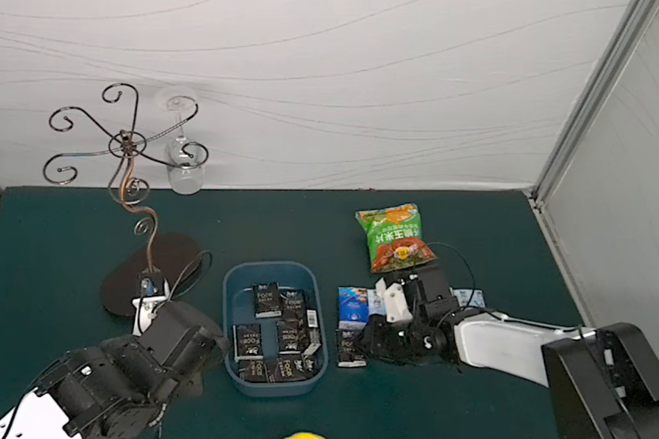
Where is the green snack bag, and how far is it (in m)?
(394, 236), 1.100 m
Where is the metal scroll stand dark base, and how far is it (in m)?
(165, 266), 1.089 m
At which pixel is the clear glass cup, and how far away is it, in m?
(185, 176), 1.014 m
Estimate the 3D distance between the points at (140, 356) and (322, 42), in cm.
68.5
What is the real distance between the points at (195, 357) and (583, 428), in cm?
35.5
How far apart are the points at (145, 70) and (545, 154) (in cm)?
84.4
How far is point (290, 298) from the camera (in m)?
1.042
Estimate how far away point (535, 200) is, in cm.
125.2
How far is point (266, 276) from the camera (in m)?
1.051
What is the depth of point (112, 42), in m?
0.998
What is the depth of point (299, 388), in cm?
93.2
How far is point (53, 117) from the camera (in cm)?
87.9
